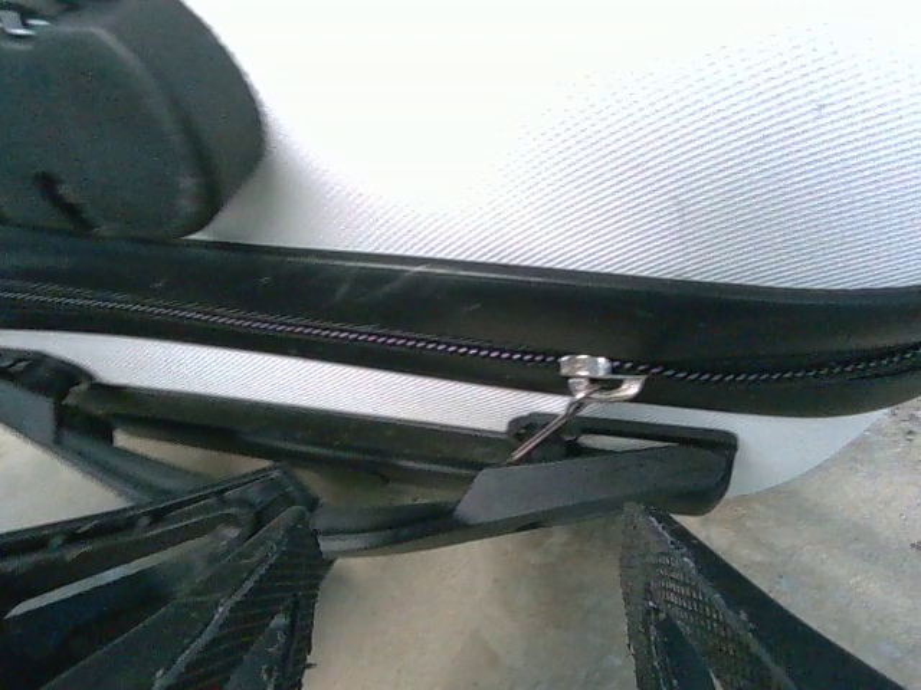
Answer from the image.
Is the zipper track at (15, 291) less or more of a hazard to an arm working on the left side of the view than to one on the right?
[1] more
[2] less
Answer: 1
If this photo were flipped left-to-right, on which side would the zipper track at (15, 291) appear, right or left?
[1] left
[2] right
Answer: 2
